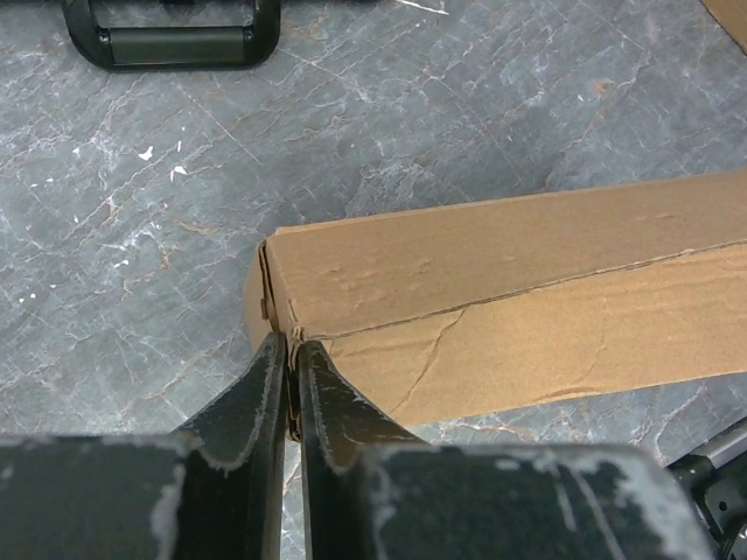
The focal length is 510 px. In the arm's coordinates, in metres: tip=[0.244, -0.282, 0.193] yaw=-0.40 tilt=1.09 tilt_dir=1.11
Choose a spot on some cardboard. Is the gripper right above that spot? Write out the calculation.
Cardboard: at (612, 317)
Where the gripper would land: (262, 367)
Offset right in the picture ≈ 0.113 m
Offset up in the picture ≈ 0.011 m
Picture right, in the arm's axes = (cos(yaw), sin(yaw)) = (cos(-0.40), sin(-0.40)) = (0.921, -0.389)
Picture up, in the arm's axes = (-sin(yaw), cos(yaw)) = (0.389, 0.921)
Move = offset right × picture right + offset up × picture up = 0.113 × (0.921, -0.389) + 0.011 × (0.389, 0.921) = (0.108, -0.034) m
Target = tip + move = (0.244, -0.282) + (0.108, -0.034) = (0.352, -0.316) m
Length of the move = √(0.108² + (-0.034)²) = 0.113 m
Lined up (within 0.02 m)? 0.113 ≥ 0.02, so no
